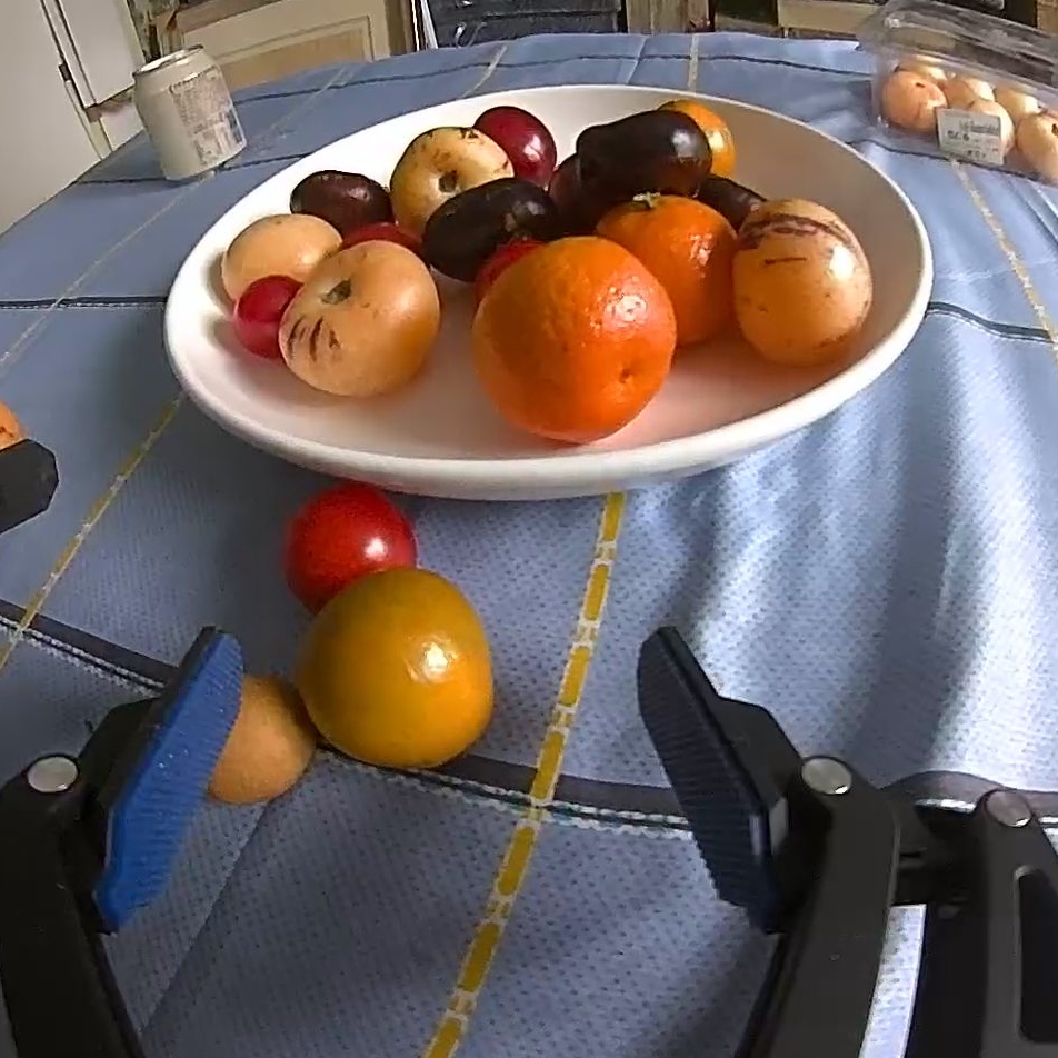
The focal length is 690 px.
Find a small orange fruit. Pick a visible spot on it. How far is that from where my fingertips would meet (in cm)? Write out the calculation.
Where the fingertips would meet: at (442, 654), depth ~ 12.9 cm
Small orange fruit: at (572, 333), depth ~ 14.0 cm
Ahead = object depth - fingertip depth = 14.0 - 12.9 = 1.1 cm
Right of the fingertips ~ 2.7 cm
Down from the fingertips ~ -6.4 cm
Total distance = sqrt(ahead**2 + right**2 + down**2) = sqrt(1.1**2 + 2.7**2 + (-6.4)**2) = 7.0 cm
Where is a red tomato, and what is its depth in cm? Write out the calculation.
Pixel: (345, 534)
Edges: (283, 567), (401, 512)
Span in pixels = sqrt((401 - 283)**2 + (567 - 512)**2) = 130 px
Real span ~ 2.9 cm
Distance = focal length * real span / span in pixels = 690 * 2.9 / 130 = 15.4 cm
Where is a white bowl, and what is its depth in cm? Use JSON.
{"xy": [437, 439], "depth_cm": 17.9}
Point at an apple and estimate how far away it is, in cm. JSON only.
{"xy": [523, 138], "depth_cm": 24.6}
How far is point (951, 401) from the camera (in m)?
0.158
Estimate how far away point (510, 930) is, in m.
0.103
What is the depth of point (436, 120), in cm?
29.8
